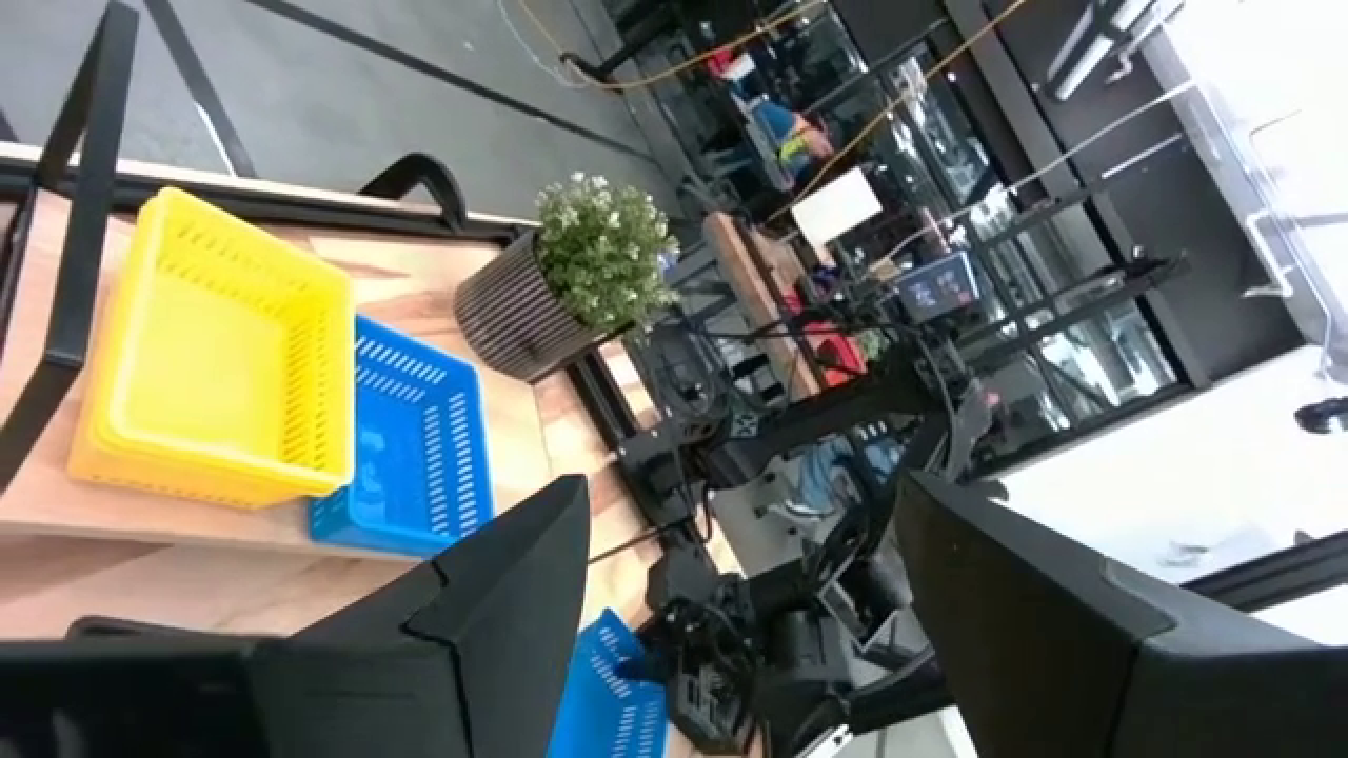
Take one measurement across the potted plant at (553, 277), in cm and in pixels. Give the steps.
Real span ~ 24.2 cm
Opposite edges: (461, 329), (663, 216)
Span in pixels = sqrt((663 - 461)**2 + (329 - 216)**2) = 231 px
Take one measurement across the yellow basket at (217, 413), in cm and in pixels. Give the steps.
Real span ~ 15.4 cm
Opposite edges: (202, 500), (265, 231)
Span in pixels = sqrt((265 - 202)**2 + (500 - 231)**2) = 276 px
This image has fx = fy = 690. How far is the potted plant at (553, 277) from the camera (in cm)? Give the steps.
Depth = focal length * real span / span in pixels = 690 * 24.2 / 231 = 72.3 cm
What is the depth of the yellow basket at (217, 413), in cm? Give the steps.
Depth = focal length * real span / span in pixels = 690 * 15.4 / 276 = 38.5 cm
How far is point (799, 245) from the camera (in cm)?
253.3
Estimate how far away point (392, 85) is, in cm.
247.3
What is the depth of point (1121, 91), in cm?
384.0
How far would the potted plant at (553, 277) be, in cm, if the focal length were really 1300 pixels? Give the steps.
Depth = focal length * real span / span in pixels = 1300 * 24.2 / 231 = 136.2 cm
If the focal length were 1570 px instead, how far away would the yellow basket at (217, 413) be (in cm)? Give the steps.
Depth = focal length * real span / span in pixels = 1570 * 15.4 / 276 = 87.6 cm
